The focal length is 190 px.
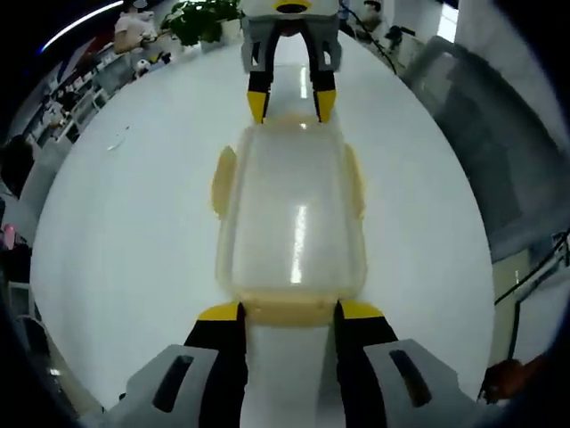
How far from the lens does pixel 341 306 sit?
94mm

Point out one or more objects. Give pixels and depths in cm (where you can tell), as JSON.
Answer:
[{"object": "potted plant", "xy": [200, 19]}, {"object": "clear plastic container", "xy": [292, 218]}, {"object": "round white table", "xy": [134, 232], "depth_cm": 15.1}]

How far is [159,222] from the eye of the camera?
0.155 meters

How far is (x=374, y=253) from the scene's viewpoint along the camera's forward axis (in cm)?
13.7

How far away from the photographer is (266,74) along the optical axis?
0.490 ft

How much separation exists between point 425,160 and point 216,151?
247 mm

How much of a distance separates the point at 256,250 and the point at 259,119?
0.138 metres

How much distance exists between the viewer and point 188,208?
0.160 metres

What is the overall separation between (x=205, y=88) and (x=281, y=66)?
6.42 inches

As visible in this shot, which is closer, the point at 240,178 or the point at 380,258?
the point at 380,258

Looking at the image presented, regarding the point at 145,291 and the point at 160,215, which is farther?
the point at 160,215

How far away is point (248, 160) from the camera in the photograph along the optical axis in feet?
0.587

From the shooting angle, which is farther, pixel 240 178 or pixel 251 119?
pixel 251 119

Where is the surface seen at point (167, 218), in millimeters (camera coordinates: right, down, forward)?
(-119, 3, 157)

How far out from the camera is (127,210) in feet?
0.536

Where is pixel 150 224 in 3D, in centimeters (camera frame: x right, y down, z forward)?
(-14.3, 1.0, 15.5)

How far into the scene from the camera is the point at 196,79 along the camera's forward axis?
1.032 feet

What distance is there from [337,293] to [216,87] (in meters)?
0.369
